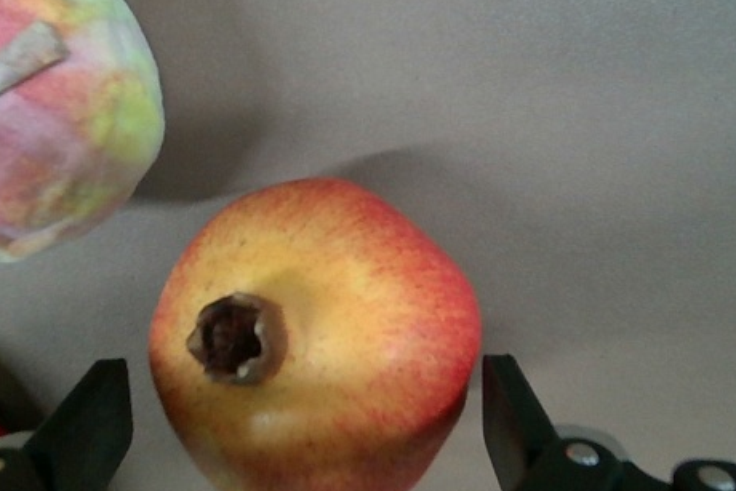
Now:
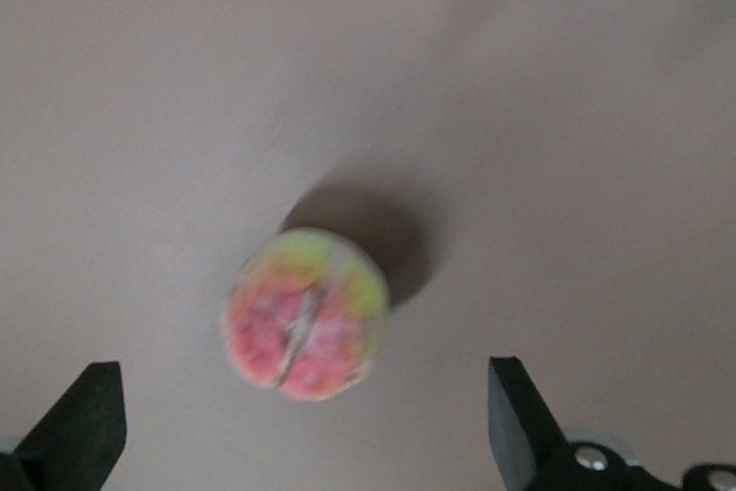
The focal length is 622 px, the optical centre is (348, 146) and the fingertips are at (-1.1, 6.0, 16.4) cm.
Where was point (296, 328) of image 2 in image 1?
out of view
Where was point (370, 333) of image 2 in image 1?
[89, 187]
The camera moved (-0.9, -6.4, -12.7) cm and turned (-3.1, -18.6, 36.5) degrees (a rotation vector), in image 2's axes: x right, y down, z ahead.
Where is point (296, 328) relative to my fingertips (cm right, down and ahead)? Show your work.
Match in image 1: out of view, so can't triangulate
Depth ≈ 27.1 cm
Right of the camera = (x - centre x) * depth / focal length = (296 - 348) * 27.1 / 622 = -2.3 cm
Down from the camera = (y - centre y) * depth / focal length = (328 - 146) * 27.1 / 622 = 7.9 cm
From the fingertips = (right, down, depth) - fingertips = (-2.3, 7.9, 27.1) - (-1.1, 6.0, 16.4) = (-1.2, 1.9, 10.7) cm
If I closed now, would that point be between the fingertips? no
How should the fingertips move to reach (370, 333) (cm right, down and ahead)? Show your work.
Match in image 1: (89, 187)
Lens distortion: small
Corrected for the turn = (89, 187) rotated by (3.1, 18.6, -36.5) degrees = (351, 229)
Shift in y = 229 - 333 = -104 px
Pixels from centre = 229 - 146 = 83 px
Depth = (focal length * move down - pixels from centre * move ahead) / shift = (622 * (-6.4) - 83 * (-12.7)) / (-104) = (-3980.8 - (-1054.1)) / (-104) = -2926.7 / (-104) = 28.1 cm
Right of the camera = (x - centre x) * depth / focal length = (370 - 348) * 28.1 / 622 = 1.0 cm
Down from the camera = (y - centre y) * depth / focal length = (333 - 146) * 28.1 / 622 = 8.4 cm
From the fingertips = (right, down, depth) - fingertips = (1.0, 8.4, 28.1) - (-1.1, 6.0, 16.4) = (2.1, 2.4, 11.7) cm
If I closed now, would that point be between the fingertips? no
